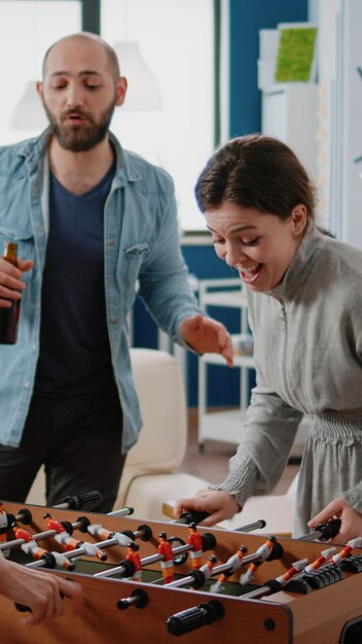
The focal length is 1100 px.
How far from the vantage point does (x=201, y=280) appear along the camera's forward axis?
732 cm

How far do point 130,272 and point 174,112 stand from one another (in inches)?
188

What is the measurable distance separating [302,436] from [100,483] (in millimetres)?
3371

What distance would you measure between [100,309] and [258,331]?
68 centimetres

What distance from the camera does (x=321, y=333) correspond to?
6.61 feet

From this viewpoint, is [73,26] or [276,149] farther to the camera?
[73,26]

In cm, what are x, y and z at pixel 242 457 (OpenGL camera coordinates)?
(12, -27, -219)

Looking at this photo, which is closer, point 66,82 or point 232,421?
point 66,82

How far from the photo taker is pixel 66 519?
2.06m

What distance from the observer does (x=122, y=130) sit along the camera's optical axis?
7238mm

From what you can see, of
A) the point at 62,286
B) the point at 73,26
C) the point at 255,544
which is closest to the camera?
the point at 255,544

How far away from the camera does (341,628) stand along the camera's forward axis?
1.63 metres

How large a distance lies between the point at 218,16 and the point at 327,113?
66.3 inches

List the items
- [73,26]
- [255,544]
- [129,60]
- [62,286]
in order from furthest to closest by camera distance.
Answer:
[73,26] → [129,60] → [62,286] → [255,544]

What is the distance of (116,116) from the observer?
7254 millimetres

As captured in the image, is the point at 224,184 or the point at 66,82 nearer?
the point at 224,184

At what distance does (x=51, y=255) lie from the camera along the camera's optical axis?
2709 mm

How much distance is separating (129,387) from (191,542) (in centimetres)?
90

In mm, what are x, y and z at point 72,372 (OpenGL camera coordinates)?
(-265, -124, -2686)

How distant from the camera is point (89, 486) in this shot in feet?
8.87

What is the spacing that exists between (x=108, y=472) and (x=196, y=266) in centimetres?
468

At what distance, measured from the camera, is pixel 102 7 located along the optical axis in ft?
23.6

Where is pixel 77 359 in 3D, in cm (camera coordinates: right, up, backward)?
(-25, -9, -269)
